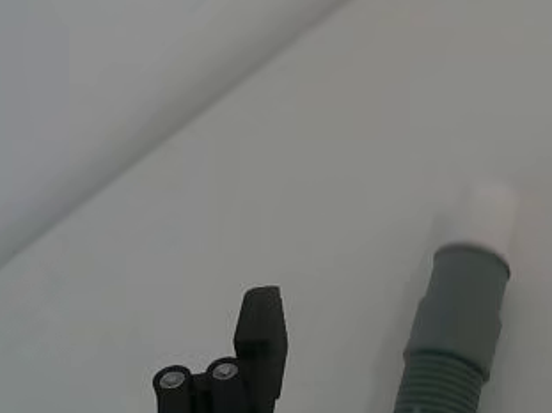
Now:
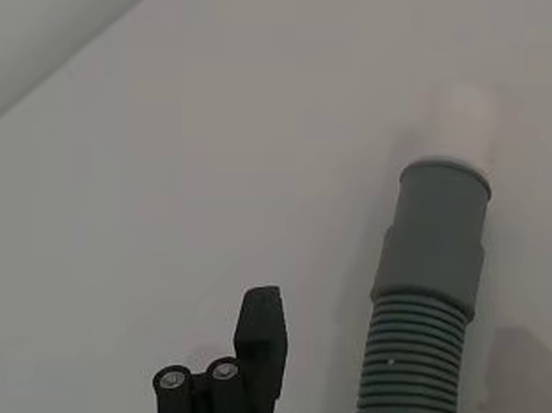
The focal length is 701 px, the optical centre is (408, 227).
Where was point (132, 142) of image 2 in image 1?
[210, 223]
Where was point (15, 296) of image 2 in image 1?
[108, 348]
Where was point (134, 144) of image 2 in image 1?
[211, 225]
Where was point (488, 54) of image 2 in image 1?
[514, 157]
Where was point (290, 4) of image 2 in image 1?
[347, 110]
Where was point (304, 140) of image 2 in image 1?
[353, 227]
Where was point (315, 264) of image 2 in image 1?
[356, 333]
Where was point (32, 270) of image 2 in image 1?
[123, 327]
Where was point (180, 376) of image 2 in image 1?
on the gripper
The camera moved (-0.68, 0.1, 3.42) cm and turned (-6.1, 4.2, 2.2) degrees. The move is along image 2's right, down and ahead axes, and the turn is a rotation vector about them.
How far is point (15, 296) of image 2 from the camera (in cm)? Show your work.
Match in image 1: (108, 348)
Lens distortion: small
Corrected for the turn = (108, 348) rotated by (6.1, -4.2, -2.2) degrees = (53, 288)
Disparity in x = 53 - 15 = 38 px
Pixels from centre = 53 - 408 = -355 px
Depth = (focal length × move right - pixels from centre × move ahead) / disparity = (701 × (-0.68) - (-355) × 3.42) / 38 = (-476.68 - (-1214.1)) / 38 = 737.42 / 38 = 19.4 cm
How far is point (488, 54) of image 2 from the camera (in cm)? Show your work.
Match in image 1: (514, 157)
Lens distortion: small
Corrected for the turn = (514, 157) rotated by (6.1, -4.2, -2.2) degrees = (459, 78)
Disparity in x = 459 - 488 = -29 px
Pixels from centre = 459 - 408 = 51 px
Depth = (focal length × move right - pixels from centre × move ahead) / disparity = (701 × (-0.68) - 51 × 3.42) / (-29) = (-476.68 - 174.42) / (-29) = -651.1 / (-29) = 22.5 cm
